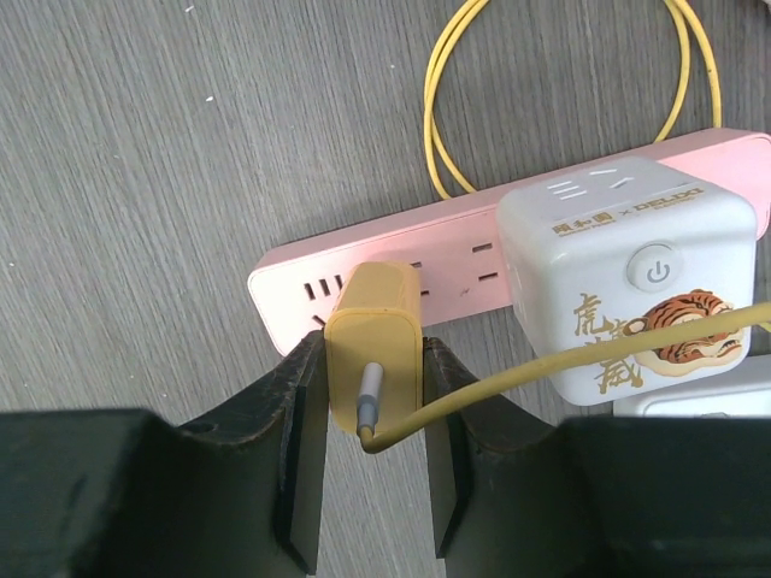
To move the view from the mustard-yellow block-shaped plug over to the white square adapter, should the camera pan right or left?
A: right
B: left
A
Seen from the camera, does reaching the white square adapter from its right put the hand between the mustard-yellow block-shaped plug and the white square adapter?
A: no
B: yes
A
